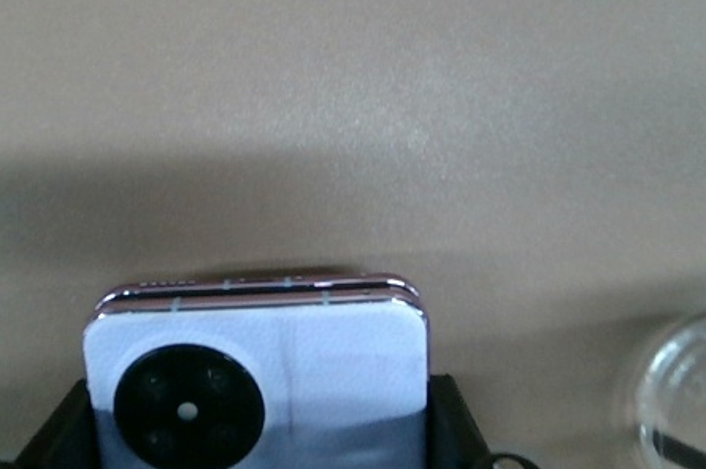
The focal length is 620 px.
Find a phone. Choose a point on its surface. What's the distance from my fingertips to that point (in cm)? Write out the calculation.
Where the fingertips would meet: at (266, 395), depth ≈ 16.4 cm
Phone: at (259, 400), depth ≈ 13.1 cm
Forward = object depth - fingertip depth = 13.1 - 16.4 = -3.3 cm
Right of the fingertips ≈ 0.1 cm
Down from the fingertips ≈ -1.1 cm
Total distance = √(forward² + right² + down²) = √((-3.3)² + 0.1² + (-1.1)²) = 3.5 cm
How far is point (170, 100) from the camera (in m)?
0.16
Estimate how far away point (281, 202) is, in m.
0.17
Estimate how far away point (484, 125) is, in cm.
16.9
